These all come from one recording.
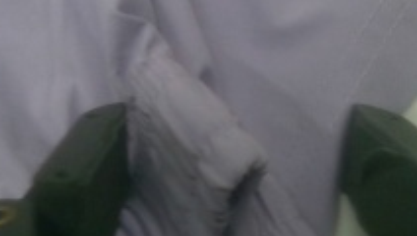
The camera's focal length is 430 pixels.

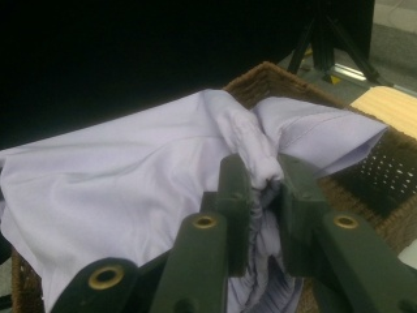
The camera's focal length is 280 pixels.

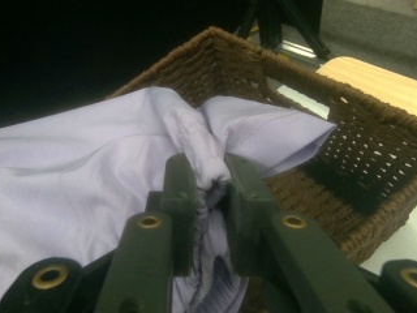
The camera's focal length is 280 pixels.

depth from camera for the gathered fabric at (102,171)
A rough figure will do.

0.15 m from the camera.

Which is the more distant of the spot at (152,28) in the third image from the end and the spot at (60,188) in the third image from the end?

The spot at (152,28) in the third image from the end is more distant.

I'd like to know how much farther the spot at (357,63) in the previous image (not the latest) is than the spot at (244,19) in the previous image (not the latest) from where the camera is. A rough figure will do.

Approximately 0.18 m.

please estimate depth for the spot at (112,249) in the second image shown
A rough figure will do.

Somewhere near 0.13 m.

